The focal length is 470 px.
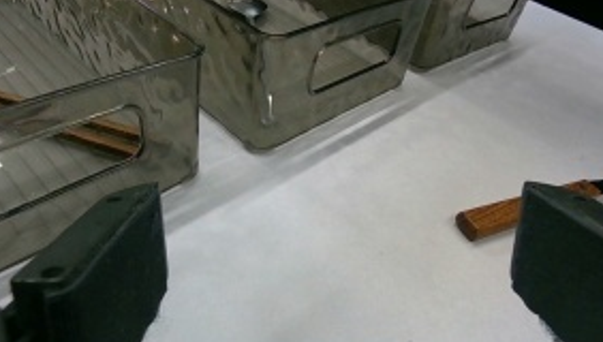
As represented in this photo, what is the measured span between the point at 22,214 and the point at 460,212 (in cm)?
20.9

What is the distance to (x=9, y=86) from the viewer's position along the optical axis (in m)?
0.287

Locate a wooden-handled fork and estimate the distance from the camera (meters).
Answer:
(495, 219), 0.249 meters

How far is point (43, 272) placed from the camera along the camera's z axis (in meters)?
0.066

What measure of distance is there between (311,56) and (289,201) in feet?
0.259

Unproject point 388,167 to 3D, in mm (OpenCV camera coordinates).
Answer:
(53, -2, 284)

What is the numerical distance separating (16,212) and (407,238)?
0.180 meters

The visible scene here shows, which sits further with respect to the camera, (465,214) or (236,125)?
(236,125)

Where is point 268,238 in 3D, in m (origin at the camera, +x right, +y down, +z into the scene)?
(-0.016, 0.033, 0.231)

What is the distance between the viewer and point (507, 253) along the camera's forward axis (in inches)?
9.68

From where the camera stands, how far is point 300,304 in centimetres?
20.5

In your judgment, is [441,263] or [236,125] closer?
[441,263]

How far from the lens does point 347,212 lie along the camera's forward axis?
25.1 cm

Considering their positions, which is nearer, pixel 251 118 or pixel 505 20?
pixel 251 118

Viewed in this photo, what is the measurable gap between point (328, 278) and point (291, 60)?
0.367ft

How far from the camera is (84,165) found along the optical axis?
0.810 feet

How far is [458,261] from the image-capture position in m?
0.236

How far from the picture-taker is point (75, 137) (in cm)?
25.7
